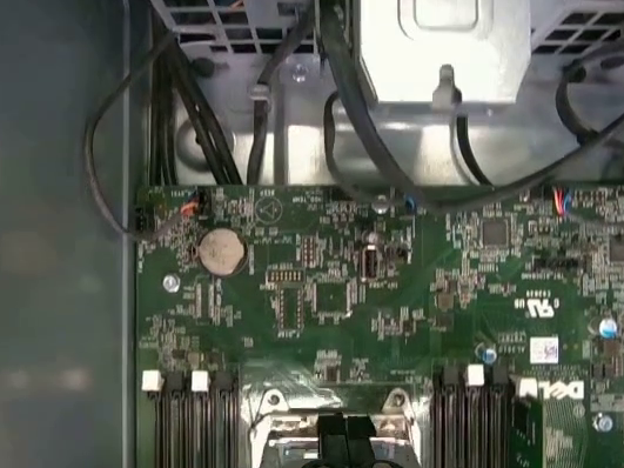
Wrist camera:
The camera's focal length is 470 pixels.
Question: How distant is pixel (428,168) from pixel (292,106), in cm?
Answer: 7.3 cm

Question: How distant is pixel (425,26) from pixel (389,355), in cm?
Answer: 13.7 cm

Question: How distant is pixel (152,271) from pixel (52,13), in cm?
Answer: 10.7 cm

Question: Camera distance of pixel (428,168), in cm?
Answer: 22.7 cm

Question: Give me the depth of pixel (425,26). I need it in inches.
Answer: 5.2 in

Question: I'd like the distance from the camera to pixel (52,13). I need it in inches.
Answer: 6.1 in

